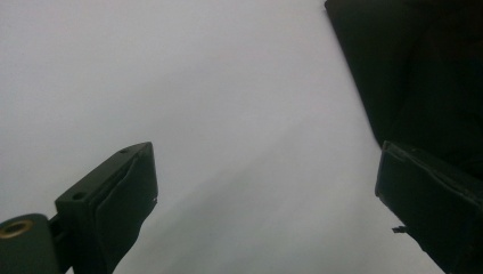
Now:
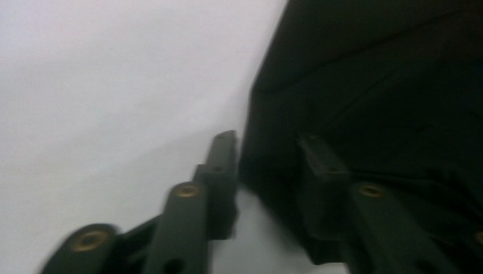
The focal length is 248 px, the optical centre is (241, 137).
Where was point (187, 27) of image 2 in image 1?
[244, 104]
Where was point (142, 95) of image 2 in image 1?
[220, 165]
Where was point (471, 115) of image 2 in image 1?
out of view
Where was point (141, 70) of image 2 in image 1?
[215, 144]
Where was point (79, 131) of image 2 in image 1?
[177, 201]
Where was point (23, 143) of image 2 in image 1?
hidden
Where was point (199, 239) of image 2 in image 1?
on the gripper
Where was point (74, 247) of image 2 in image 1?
on the gripper
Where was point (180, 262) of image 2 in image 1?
on the gripper
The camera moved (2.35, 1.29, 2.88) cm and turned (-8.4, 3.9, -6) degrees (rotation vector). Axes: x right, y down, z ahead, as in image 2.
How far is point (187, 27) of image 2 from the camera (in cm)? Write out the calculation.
Match in image 1: (244, 104)
Lens distortion: small
With the camera's turn undone = (244, 104) rotated by (8.4, -3.9, 6) degrees = (232, 66)
Disparity in x = 232 - 187 = 45 px
Pixels from centre = 232 - 241 = -9 px
Depth = (focal length * move right - pixels from centre * move ahead) / disparity = (248 * 2.35 - (-9) * 2.88) / 45 = (582.8 - (-25.92)) / 45 = 608.72 / 45 = 13.5 cm
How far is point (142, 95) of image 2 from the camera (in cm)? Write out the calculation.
Match in image 1: (220, 165)
Lens distortion: small
With the camera's turn undone = (220, 165) rotated by (8.4, -3.9, 6) degrees = (202, 125)
Disparity in x = 202 - 142 = 60 px
Pixels from centre = 202 - 241 = -39 px
Depth = (focal length * move right - pixels from centre * move ahead) / disparity = (248 * 2.35 - (-39) * 2.88) / 60 = (582.8 - (-112.32)) / 60 = 695.12 / 60 = 11.6 cm
